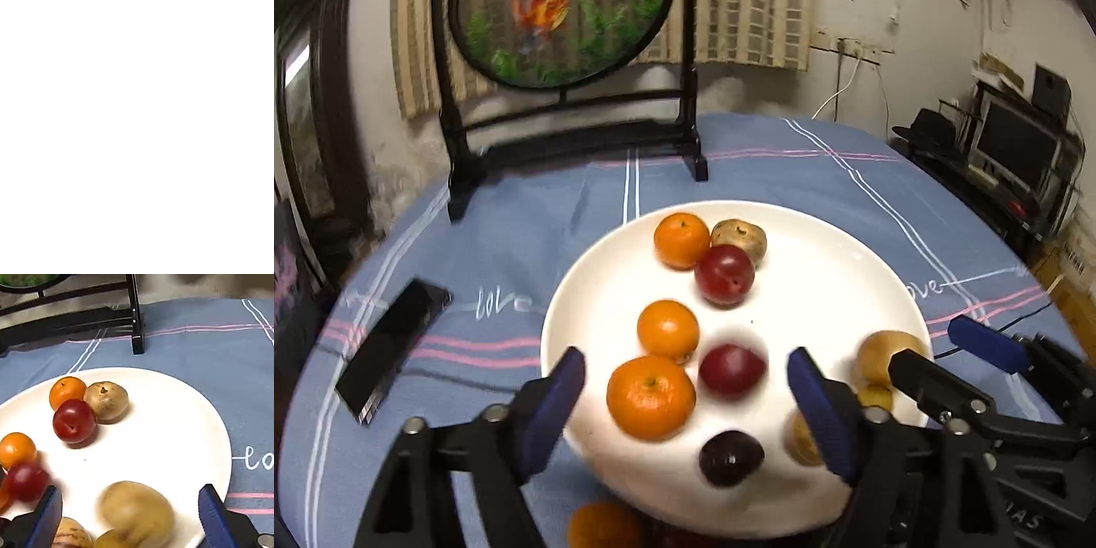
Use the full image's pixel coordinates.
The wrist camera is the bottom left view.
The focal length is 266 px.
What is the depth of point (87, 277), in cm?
94.4
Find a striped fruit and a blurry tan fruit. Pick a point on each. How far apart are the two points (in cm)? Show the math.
Striped fruit: at (67, 547), depth ≈ 13.6 cm
Blurry tan fruit: at (138, 515), depth ≈ 13.8 cm
Offset in the image plane ≈ 4.6 cm
Depth offset = 13.8 - 13.6 = 0.2 cm
Straight-line distance = √(offset in the image plane² + depth offset²) = √(4.6² + 0.2²) = 4.6 cm
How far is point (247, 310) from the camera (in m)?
0.454
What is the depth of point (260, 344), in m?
0.343
